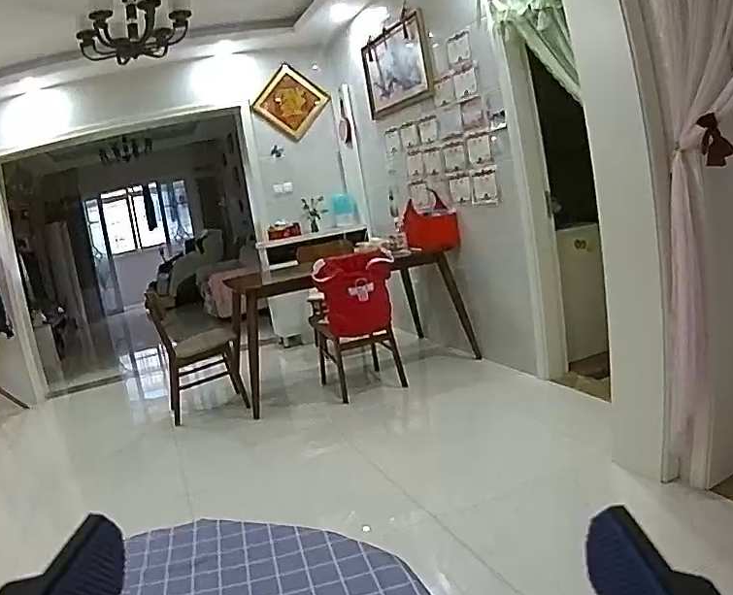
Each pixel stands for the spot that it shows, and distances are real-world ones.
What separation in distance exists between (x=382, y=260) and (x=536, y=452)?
4.309ft

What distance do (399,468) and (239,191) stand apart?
3515 millimetres

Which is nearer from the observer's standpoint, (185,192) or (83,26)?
(83,26)

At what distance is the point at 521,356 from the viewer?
3180 mm

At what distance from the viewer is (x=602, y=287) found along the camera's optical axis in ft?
10.366

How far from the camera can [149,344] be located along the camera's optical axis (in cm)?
507.5

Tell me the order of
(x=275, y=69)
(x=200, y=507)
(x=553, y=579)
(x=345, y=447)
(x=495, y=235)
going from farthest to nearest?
(x=275, y=69) > (x=495, y=235) > (x=345, y=447) > (x=200, y=507) > (x=553, y=579)

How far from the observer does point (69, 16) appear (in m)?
3.164

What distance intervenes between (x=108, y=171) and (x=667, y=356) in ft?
15.515

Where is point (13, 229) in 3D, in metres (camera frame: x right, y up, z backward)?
(-2.901, 0.618, -4.299)

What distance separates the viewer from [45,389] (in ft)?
13.892

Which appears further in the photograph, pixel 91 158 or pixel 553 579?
pixel 91 158

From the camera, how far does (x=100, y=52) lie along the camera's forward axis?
2807 millimetres

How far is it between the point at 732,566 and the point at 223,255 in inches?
186.21

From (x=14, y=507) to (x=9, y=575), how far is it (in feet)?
2.233

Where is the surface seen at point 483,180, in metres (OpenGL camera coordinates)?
(0.631, 0.643, -3.168)

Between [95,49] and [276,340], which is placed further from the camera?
[276,340]

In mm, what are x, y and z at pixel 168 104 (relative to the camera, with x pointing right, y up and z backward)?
(-1560, 1564, -4416)

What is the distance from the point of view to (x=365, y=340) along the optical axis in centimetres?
322.6

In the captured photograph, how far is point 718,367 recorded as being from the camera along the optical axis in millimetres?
1645

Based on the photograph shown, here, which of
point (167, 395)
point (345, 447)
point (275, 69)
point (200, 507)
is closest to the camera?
point (200, 507)

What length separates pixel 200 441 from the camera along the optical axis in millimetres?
2935

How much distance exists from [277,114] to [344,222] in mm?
1066
